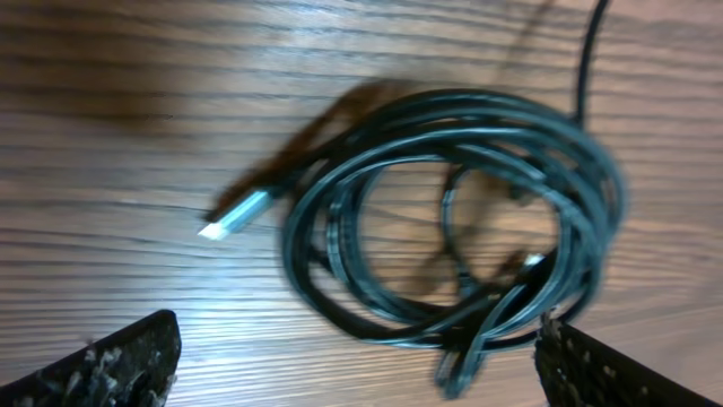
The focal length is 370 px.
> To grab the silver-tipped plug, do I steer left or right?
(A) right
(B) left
(B)
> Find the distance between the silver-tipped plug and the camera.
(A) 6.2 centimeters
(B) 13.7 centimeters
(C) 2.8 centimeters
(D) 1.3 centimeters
(B)
